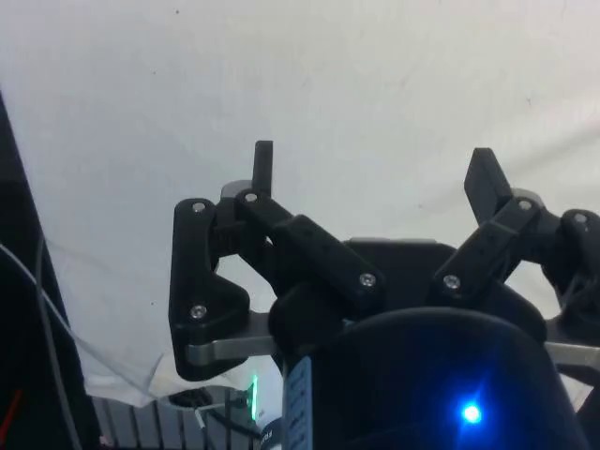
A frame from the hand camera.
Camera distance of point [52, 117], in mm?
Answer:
About 612 mm.
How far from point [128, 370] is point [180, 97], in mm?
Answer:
About 501 mm.
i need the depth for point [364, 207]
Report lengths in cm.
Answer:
About 68.2 cm.
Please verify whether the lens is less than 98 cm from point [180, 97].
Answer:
Yep.
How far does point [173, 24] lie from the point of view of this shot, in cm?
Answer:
About 54.4 cm.
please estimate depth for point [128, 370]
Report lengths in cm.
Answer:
About 91.0 cm.
